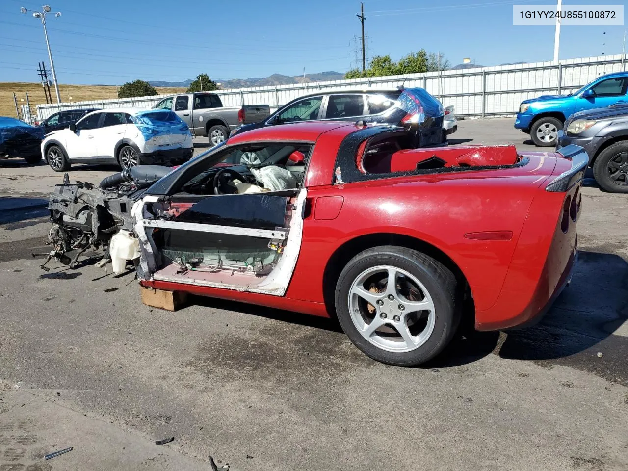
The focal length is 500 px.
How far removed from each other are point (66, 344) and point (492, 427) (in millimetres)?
3036

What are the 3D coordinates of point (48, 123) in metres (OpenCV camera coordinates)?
(-10.19, -4.29, 19.22)

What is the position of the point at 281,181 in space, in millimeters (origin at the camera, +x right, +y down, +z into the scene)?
(-278, -457, 4258)

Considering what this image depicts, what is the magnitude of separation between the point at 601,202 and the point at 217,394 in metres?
6.52

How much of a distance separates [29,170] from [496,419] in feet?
51.8

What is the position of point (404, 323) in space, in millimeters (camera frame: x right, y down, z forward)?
(559, 547, 3104)

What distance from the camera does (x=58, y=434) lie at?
269cm

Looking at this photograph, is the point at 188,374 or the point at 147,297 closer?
the point at 188,374

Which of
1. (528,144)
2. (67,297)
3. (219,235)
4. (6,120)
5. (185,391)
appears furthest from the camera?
(6,120)

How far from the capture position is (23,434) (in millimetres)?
2703

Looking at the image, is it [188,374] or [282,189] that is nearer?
[188,374]

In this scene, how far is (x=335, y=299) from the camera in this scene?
3.26m

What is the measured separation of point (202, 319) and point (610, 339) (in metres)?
3.01

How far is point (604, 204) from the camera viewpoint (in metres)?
7.11

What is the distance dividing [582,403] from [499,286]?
75 cm

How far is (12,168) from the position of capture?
624 inches

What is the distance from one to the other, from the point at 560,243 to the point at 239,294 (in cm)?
220

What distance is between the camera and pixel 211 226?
381cm

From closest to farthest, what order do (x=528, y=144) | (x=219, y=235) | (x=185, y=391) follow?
(x=185, y=391)
(x=219, y=235)
(x=528, y=144)

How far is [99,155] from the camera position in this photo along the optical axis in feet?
42.0

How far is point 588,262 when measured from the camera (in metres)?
4.86

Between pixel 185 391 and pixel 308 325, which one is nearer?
pixel 185 391

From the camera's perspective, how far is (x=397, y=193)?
305cm
